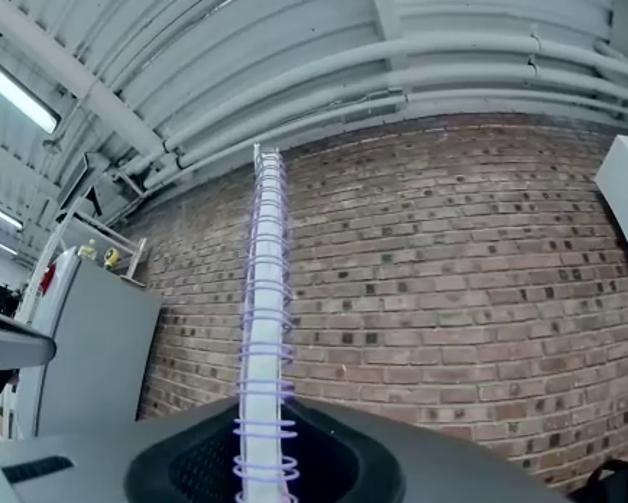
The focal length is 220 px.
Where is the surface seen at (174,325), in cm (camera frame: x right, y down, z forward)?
(-75.1, 39.3, 98.0)

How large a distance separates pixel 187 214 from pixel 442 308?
1.682m

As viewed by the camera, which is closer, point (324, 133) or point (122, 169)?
point (324, 133)

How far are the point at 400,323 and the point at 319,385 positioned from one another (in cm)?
34.2

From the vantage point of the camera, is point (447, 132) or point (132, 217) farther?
point (132, 217)

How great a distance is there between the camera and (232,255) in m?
1.101

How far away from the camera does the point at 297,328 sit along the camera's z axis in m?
0.785

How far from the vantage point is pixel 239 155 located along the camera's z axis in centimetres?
156.1

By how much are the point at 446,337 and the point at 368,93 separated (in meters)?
1.258

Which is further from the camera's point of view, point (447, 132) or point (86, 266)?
point (447, 132)

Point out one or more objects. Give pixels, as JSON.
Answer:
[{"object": "notebook", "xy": [264, 336]}]

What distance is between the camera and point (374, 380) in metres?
0.621

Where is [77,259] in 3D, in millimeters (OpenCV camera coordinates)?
(-981, -8, 599)

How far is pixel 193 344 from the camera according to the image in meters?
0.882

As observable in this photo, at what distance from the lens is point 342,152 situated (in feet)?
4.121

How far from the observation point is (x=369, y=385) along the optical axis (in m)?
0.617

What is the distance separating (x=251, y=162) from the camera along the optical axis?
1.552 metres

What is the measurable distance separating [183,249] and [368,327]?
123.5 centimetres
